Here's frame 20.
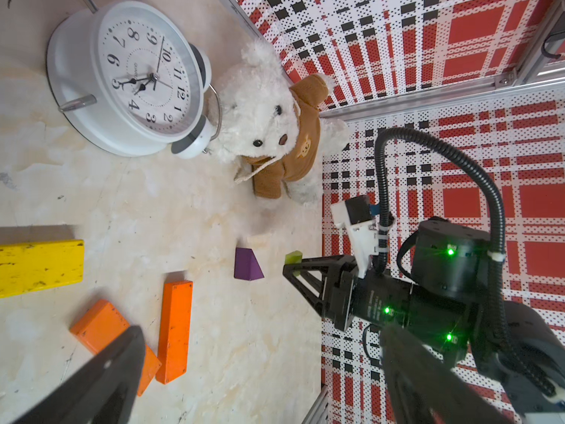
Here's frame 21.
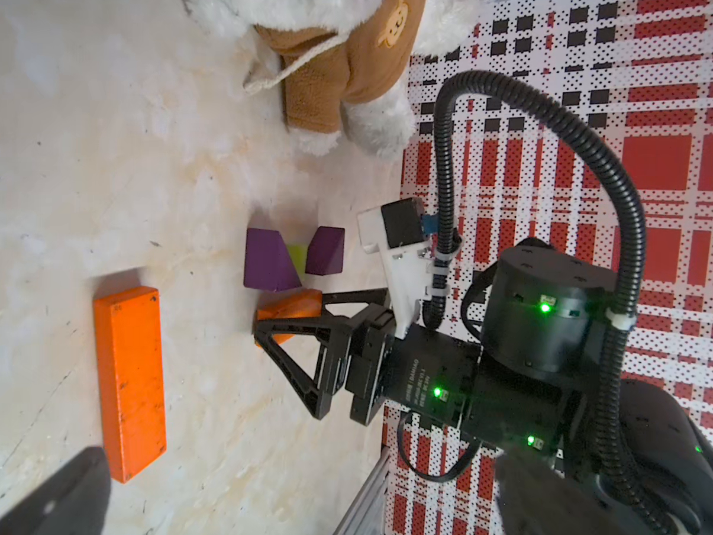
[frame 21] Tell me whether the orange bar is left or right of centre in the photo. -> Left
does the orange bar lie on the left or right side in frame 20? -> Left
